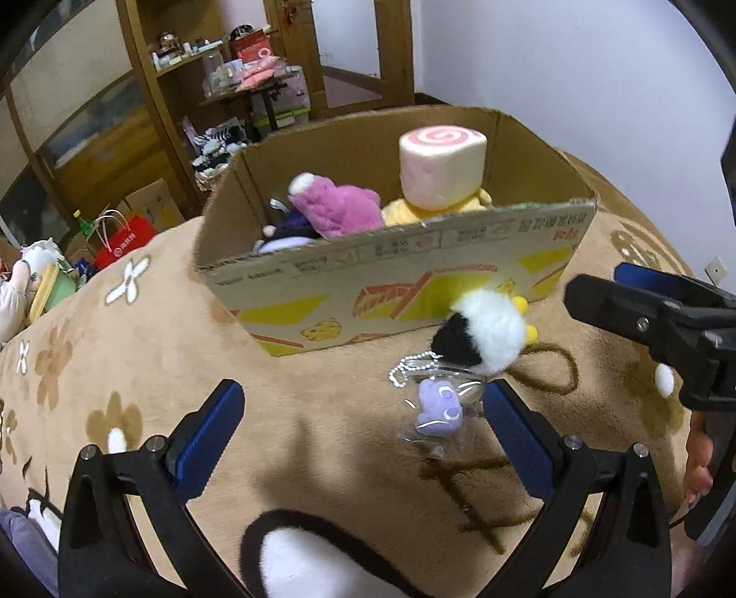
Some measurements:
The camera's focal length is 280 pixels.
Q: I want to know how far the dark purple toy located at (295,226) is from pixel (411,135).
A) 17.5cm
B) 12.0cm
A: B
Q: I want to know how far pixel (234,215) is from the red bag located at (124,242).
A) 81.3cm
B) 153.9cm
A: A
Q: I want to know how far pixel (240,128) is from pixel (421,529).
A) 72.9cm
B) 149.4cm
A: B
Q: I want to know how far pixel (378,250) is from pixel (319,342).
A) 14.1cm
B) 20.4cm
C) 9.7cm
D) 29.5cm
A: C
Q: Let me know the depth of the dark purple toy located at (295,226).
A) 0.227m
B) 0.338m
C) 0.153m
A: A
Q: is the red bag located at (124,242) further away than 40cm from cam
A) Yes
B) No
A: A
